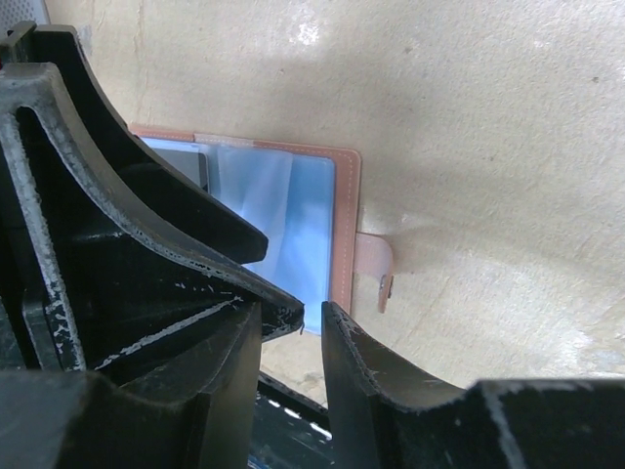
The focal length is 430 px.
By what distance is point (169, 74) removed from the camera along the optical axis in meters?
0.24

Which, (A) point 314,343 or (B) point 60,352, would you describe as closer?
(B) point 60,352

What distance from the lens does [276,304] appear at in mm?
151

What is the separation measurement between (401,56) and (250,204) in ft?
0.35

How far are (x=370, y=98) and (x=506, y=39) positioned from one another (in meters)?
0.06

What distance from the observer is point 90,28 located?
0.845 ft

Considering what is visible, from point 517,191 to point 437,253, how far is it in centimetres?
4.3

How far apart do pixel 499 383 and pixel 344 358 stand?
60 mm

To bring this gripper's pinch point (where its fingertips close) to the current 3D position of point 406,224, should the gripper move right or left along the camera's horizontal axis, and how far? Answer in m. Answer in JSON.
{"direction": "right", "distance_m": 0.052}

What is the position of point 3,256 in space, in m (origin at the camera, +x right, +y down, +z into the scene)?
(-0.077, 0.005, 0.101)

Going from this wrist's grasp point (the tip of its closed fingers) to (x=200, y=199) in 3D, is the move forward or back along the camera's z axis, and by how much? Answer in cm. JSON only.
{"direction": "forward", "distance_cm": 2.8}

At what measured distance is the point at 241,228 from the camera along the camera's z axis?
0.627 ft

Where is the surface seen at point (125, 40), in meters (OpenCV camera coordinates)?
(-0.111, -0.115, 0.247)

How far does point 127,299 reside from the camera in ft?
0.40

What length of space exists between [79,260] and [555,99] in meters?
0.17

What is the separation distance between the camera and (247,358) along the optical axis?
0.338 ft

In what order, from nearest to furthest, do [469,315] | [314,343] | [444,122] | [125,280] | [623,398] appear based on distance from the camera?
[623,398] < [125,280] < [444,122] < [469,315] < [314,343]

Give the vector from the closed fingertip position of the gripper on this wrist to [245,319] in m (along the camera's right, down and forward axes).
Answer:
(-0.010, -0.004, -0.030)

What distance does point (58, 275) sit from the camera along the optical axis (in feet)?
0.33

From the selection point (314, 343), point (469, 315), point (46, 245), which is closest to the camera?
point (46, 245)

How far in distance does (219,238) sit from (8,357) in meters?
0.09

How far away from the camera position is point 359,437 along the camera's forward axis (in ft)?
0.20

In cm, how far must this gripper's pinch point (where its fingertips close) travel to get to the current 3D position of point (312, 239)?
7.6

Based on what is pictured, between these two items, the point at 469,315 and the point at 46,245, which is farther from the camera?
the point at 469,315

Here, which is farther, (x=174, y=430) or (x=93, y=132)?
(x=93, y=132)

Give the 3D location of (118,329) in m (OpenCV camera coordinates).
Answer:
(-0.058, 0.028, 0.123)

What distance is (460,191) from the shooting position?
7.24 inches
